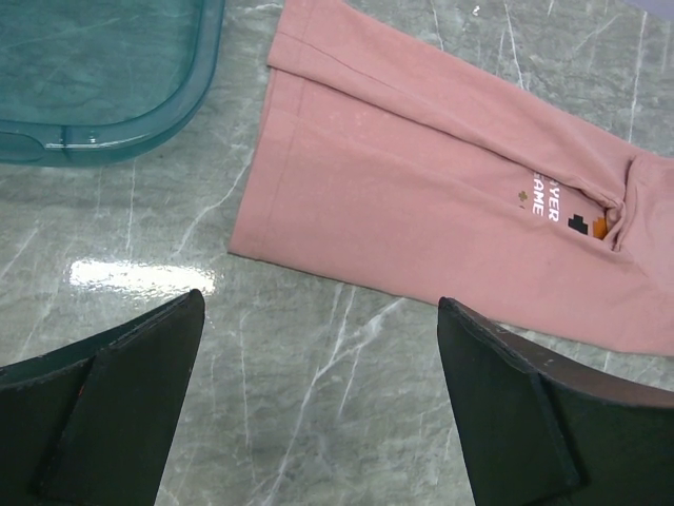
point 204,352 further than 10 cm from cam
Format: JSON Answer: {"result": true}
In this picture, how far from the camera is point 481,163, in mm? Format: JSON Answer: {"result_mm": 415}
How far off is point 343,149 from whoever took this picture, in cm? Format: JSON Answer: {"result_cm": 36.9}
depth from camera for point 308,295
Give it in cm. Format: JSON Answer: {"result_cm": 33.9}
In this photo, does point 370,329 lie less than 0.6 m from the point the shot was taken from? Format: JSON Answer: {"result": true}
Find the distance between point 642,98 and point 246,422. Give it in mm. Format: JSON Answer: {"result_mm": 601}
